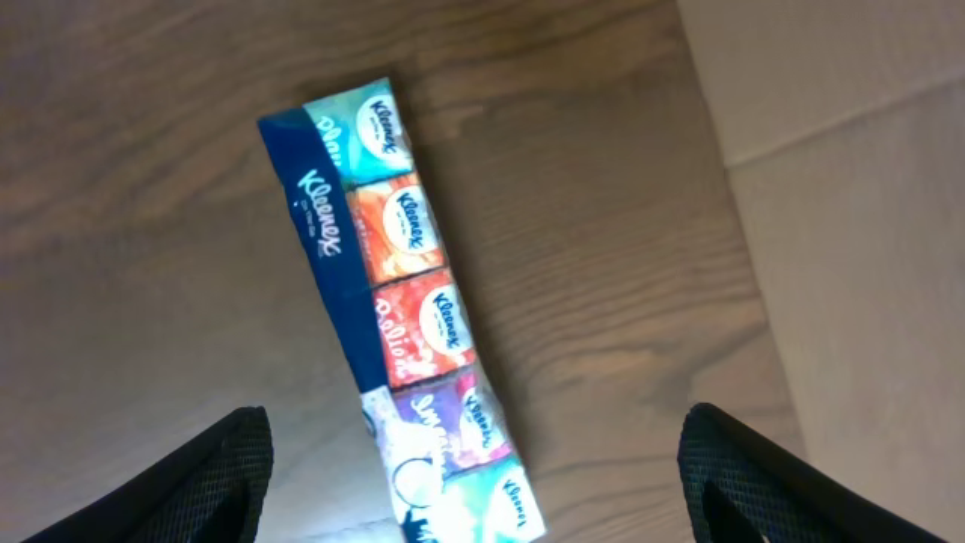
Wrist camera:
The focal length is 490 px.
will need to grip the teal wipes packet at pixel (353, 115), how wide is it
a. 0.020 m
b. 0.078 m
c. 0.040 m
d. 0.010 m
c. 0.040 m
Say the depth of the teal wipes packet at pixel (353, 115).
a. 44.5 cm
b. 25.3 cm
b. 25.3 cm
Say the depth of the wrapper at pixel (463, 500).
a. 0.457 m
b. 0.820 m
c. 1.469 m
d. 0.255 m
d. 0.255 m
